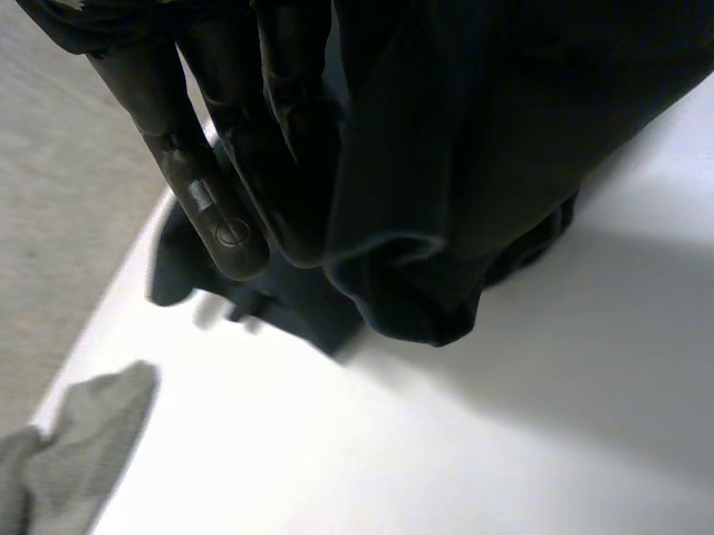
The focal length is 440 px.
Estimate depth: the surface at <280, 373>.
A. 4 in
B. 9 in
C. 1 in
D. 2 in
B.
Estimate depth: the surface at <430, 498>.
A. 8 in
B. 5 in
B.
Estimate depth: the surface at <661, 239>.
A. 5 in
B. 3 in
A.
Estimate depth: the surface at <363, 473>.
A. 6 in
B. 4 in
A.
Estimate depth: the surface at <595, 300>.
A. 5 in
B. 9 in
A.
